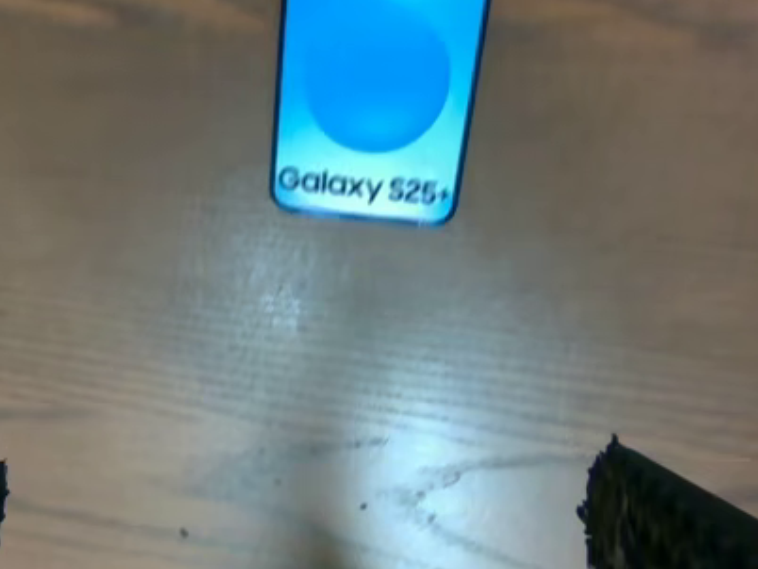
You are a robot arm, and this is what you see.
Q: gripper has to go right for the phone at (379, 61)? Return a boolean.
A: true
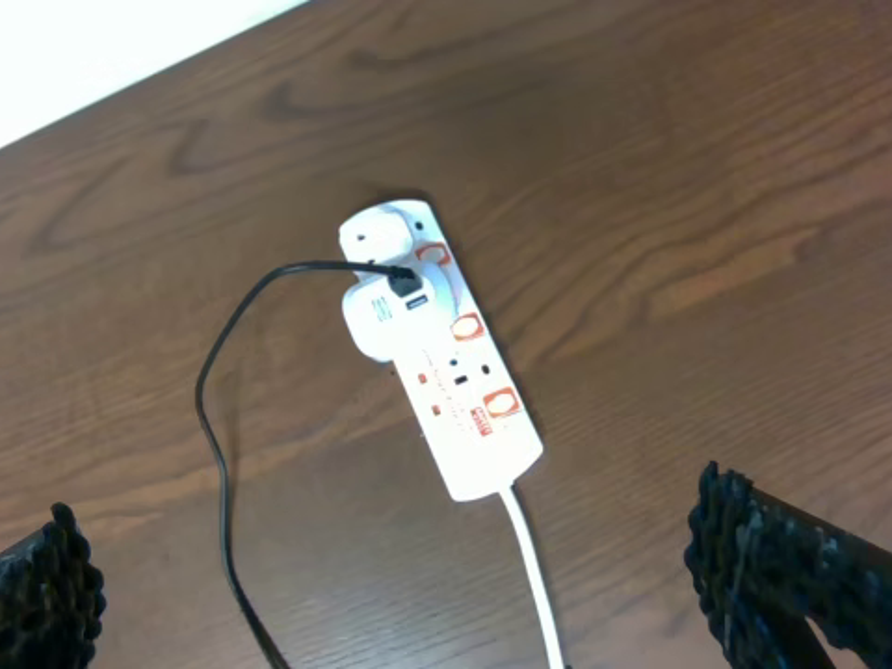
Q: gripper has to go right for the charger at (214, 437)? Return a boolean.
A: false
